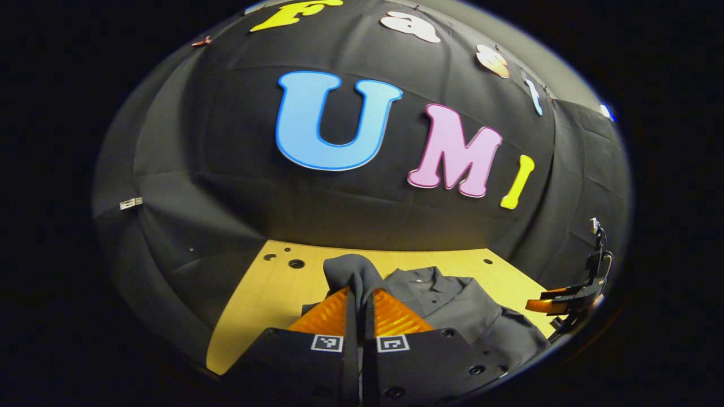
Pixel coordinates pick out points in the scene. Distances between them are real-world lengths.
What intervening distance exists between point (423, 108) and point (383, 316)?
1.845ft

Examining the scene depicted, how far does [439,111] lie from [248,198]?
0.657 metres

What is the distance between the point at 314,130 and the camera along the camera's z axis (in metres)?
0.412

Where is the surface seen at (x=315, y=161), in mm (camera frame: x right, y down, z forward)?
(-124, -141, 456)

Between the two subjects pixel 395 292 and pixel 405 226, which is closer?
pixel 395 292

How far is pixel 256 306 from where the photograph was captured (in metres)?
0.322

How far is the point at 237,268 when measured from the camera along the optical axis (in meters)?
0.531

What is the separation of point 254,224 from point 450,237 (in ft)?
2.525

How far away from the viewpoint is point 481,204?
63.4 centimetres

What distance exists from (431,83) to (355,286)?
0.616m

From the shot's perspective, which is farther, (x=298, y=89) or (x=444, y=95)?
(x=444, y=95)

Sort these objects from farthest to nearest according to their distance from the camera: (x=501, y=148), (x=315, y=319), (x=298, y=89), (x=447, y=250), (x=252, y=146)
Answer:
(x=447, y=250)
(x=501, y=148)
(x=252, y=146)
(x=298, y=89)
(x=315, y=319)

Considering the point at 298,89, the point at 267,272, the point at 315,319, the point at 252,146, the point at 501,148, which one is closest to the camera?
the point at 315,319

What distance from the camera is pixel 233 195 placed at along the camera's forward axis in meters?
0.461

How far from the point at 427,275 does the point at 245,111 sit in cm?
80.0

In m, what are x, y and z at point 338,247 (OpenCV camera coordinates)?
(-0.087, 0.167, 0.657)

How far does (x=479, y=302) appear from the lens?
39.1 cm

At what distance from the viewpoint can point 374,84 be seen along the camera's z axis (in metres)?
0.378

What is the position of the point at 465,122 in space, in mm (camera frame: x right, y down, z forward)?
(344, -326, 468)

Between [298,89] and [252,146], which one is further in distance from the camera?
[252,146]

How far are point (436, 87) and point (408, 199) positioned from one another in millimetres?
436

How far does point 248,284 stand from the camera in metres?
0.385

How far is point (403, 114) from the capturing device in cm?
43.7
